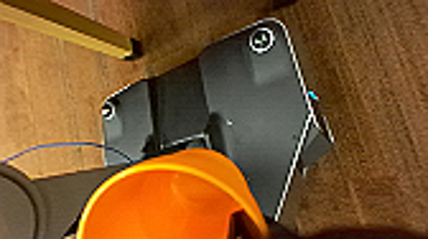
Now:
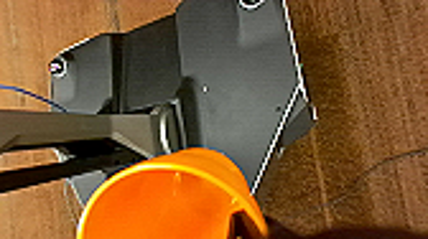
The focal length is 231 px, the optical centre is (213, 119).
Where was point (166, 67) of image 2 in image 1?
[195, 104]
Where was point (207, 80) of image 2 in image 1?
[230, 115]
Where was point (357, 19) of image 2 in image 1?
[368, 36]
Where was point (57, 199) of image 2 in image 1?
hidden
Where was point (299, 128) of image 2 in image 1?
[316, 150]
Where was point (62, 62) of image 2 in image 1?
[111, 107]
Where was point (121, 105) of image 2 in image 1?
[160, 140]
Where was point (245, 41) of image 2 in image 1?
[259, 80]
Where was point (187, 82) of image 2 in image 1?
[214, 118]
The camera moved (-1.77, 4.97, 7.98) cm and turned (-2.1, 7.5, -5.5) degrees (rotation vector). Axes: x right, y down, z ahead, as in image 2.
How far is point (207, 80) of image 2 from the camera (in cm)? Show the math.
Same point in image 1: (230, 115)
Lens distortion: small
Without the rotation = (230, 115) rotated by (2.1, -7.5, 5.5) degrees = (200, 107)
Parallax in y = 107 − 80 = 27 px
Pixels from centre = 107 − 119 = -12 px
Depth = (focal length × move down − pixels from centre × move ahead) ÷ parallax = (231 × 4.97 − (-12) × 7.98) ÷ 27 = (1148.07 − (-95.76)) ÷ 27 = 1243.83 ÷ 27 = 46.1 cm
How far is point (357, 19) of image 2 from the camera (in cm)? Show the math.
Same point in image 1: (368, 36)
Lens distortion: small
Without the rotation = (368, 36) rotated by (2.1, -7.5, 5.5) degrees = (336, 46)
Parallax in y = 46 − 19 = 27 px
Pixels from centre = 46 − 119 = -73 px
Depth = (focal length × move down − pixels from centre × move ahead) ÷ parallax = (231 × 4.97 − (-73) × 7.98) ÷ 27 = (1148.07 − (-582.54)) ÷ 27 = 1730.61 ÷ 27 = 64.1 cm
